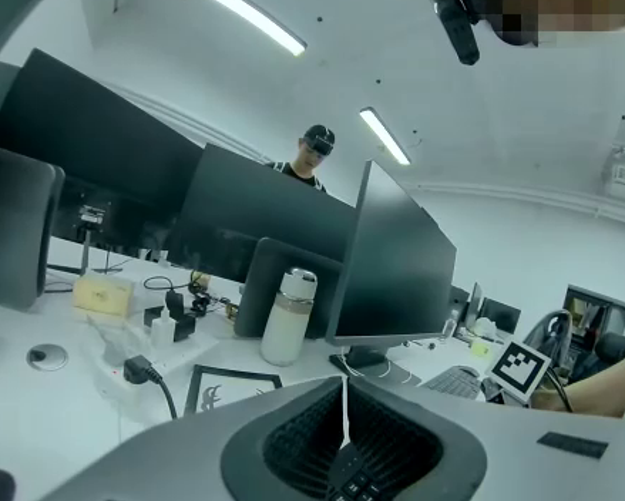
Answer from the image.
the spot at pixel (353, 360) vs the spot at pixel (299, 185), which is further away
spot at pixel (299, 185)
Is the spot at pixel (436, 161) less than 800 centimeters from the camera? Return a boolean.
true
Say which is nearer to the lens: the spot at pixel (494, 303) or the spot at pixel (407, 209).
spot at pixel (407, 209)
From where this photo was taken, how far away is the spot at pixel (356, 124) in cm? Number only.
337
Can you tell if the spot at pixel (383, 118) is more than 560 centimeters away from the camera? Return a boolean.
false
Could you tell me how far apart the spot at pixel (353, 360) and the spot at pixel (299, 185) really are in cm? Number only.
55
